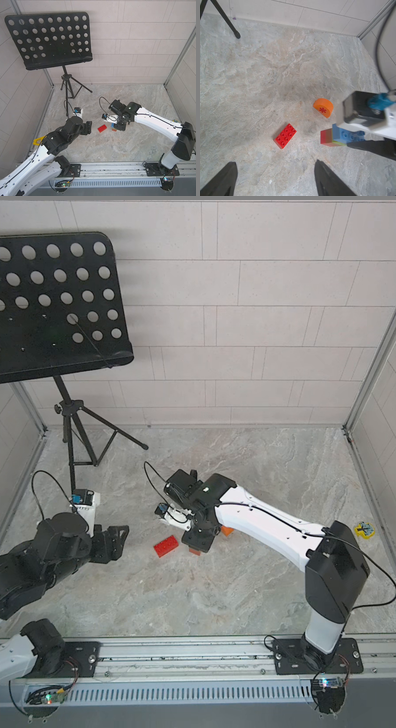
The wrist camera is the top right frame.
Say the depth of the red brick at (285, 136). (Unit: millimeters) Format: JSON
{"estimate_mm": 290}
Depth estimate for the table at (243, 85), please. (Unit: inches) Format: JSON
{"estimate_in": 12}
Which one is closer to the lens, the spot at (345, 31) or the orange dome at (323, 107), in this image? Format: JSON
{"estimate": "orange dome at (323, 107)"}
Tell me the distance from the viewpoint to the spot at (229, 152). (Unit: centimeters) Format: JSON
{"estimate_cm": 23}
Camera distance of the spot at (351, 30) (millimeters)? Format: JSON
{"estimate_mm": 759}
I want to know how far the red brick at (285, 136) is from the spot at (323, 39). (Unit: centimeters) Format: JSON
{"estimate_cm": 51}
